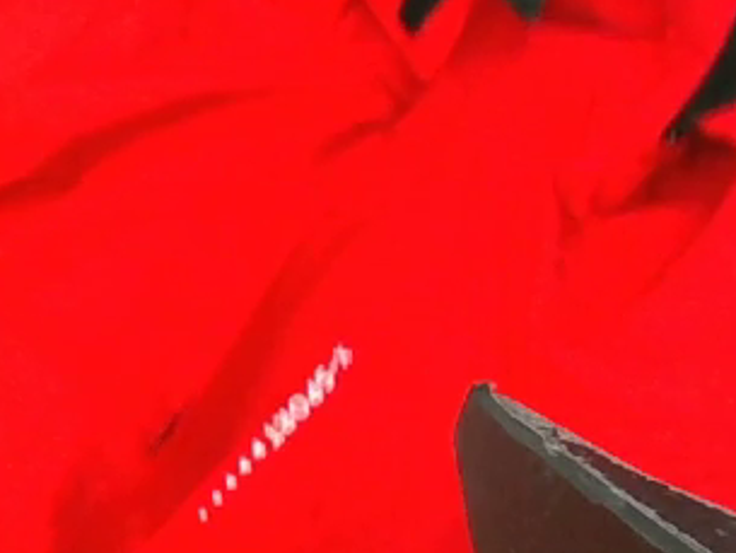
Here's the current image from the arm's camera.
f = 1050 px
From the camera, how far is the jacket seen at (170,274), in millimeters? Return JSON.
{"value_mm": 462}
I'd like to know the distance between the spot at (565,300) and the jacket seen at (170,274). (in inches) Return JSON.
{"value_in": 6.7}
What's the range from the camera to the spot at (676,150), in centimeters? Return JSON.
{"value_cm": 50.4}
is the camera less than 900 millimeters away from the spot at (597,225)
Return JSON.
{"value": true}
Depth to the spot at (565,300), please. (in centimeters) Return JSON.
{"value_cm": 46.6}
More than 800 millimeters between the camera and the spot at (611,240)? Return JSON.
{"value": false}
